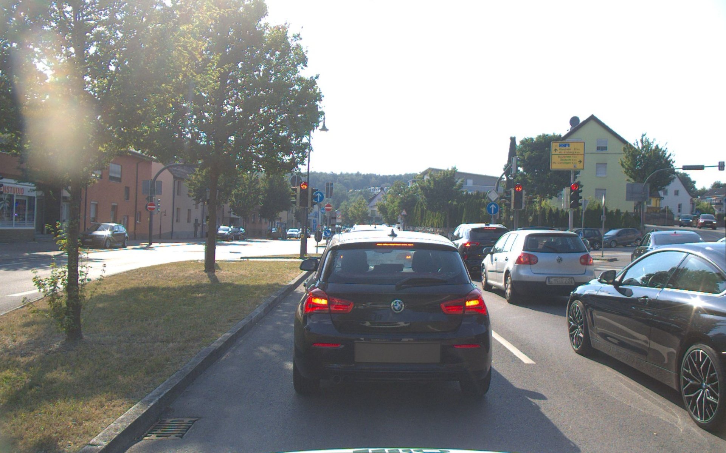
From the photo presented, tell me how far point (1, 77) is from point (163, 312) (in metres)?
4.24

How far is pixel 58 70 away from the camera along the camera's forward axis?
694 cm

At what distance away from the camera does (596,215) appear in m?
55.6

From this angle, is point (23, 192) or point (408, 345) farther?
point (23, 192)

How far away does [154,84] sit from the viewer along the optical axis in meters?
6.16

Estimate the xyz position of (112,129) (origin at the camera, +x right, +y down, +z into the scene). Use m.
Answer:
(-2.97, -1.03, 7.05)

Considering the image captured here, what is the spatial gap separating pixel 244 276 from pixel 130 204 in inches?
1504

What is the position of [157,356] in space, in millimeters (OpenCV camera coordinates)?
(-2207, 1334, 6358)

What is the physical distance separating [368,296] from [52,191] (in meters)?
32.6

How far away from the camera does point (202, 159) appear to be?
15773mm

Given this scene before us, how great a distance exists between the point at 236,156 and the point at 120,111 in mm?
8955

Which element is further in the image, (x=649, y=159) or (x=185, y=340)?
(x=649, y=159)

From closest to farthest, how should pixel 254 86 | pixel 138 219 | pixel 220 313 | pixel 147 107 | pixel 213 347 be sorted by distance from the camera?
pixel 147 107, pixel 213 347, pixel 220 313, pixel 254 86, pixel 138 219

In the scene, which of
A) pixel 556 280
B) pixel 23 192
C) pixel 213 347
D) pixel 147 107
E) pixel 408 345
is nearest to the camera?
pixel 408 345

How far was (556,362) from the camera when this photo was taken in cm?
700

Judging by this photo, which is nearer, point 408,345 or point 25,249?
point 408,345

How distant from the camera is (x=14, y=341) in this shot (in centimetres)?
714

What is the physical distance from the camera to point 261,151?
16470mm

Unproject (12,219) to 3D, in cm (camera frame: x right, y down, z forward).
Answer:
(-2029, -15, 3475)

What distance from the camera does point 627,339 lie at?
7.71 meters

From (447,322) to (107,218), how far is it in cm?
4689

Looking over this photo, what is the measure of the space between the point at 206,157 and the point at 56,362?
1042 centimetres

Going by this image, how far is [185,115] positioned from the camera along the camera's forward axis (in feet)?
50.8
